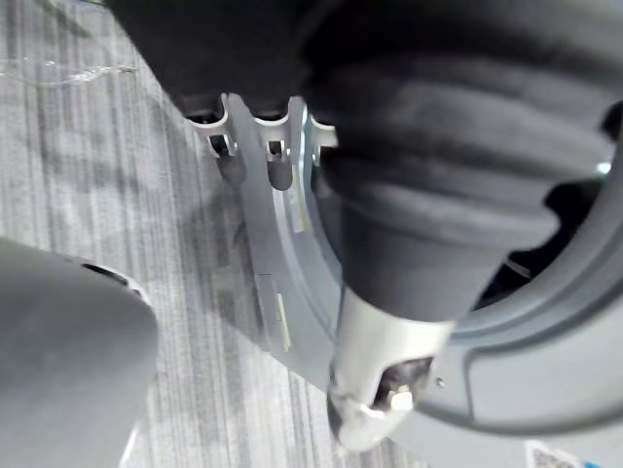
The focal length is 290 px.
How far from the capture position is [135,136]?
57.3cm

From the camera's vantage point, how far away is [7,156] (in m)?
0.487

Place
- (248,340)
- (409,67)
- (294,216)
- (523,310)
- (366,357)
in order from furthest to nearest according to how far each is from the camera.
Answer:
1. (248,340)
2. (294,216)
3. (523,310)
4. (366,357)
5. (409,67)

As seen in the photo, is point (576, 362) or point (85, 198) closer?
point (576, 362)

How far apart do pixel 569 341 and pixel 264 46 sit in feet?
0.728

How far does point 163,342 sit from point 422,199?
642mm

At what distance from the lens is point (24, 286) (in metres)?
0.086

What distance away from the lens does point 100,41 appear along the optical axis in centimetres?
55.6

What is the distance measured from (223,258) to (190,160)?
0.708 feet

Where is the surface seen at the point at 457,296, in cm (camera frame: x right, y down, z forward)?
(2.9, 1.1, 6.2)

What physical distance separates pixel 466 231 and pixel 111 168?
664 millimetres

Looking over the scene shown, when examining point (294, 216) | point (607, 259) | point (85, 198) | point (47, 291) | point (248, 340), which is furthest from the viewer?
point (248, 340)

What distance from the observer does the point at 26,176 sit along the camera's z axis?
0.497 meters

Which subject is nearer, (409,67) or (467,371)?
(409,67)

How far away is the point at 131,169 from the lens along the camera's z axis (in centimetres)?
56.7

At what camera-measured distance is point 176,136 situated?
60.5cm

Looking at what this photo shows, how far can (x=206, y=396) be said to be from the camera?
606 millimetres

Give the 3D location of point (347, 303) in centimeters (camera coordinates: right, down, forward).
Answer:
(0.7, 1.5, 7.4)

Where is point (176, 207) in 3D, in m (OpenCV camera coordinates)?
(-0.287, -0.074, 0.596)

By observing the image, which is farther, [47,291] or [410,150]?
[47,291]

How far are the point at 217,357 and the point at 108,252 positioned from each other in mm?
292

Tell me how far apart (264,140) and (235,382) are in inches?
24.64

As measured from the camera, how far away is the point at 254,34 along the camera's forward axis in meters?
0.053
